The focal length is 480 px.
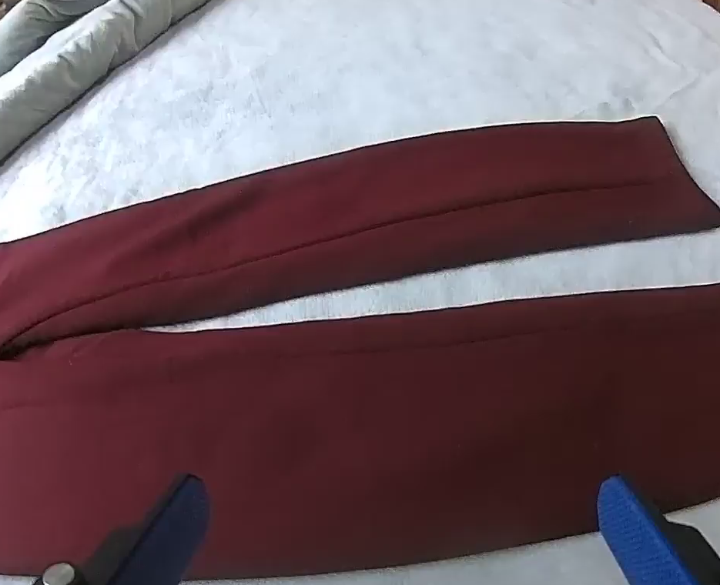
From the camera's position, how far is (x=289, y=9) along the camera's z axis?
718 millimetres

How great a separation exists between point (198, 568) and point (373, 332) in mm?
167

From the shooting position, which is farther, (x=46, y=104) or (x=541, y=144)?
(x=46, y=104)

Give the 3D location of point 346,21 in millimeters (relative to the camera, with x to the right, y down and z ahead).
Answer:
(-29, -409, 626)

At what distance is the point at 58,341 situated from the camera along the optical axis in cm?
32.5

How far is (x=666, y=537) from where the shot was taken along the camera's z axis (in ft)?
0.232

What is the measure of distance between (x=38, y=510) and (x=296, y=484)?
192 millimetres

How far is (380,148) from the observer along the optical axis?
0.384m

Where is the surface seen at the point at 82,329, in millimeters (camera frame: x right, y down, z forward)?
(-218, 23, 324)

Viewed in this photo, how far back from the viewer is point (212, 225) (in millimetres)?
372

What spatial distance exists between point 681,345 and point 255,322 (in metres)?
0.263

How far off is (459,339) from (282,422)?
10.8cm

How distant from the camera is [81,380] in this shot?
29.2 centimetres

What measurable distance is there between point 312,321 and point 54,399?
0.203 meters

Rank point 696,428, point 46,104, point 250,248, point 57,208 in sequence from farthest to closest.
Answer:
point 46,104 → point 57,208 → point 250,248 → point 696,428

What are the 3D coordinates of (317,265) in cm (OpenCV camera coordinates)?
(-2.8, -1.8, 31.5)

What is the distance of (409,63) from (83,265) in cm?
40.2

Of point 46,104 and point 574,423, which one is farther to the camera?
point 46,104

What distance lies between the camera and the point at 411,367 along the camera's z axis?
0.826ft

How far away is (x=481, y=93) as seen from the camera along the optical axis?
0.426 m

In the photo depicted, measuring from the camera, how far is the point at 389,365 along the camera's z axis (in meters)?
0.256

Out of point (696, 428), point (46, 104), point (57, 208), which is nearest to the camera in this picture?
point (696, 428)

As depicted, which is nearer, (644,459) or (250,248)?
(644,459)
